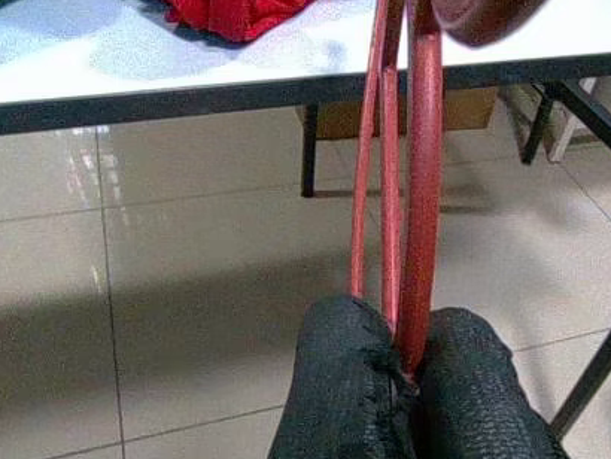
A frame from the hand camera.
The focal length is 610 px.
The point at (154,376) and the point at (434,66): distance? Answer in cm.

98

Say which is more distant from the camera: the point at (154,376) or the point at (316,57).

point at (154,376)

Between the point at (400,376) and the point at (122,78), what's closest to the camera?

point at (400,376)

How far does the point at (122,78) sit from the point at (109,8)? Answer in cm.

7

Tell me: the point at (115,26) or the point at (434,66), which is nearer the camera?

point at (434,66)

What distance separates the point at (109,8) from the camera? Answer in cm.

35

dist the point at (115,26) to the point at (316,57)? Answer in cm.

11

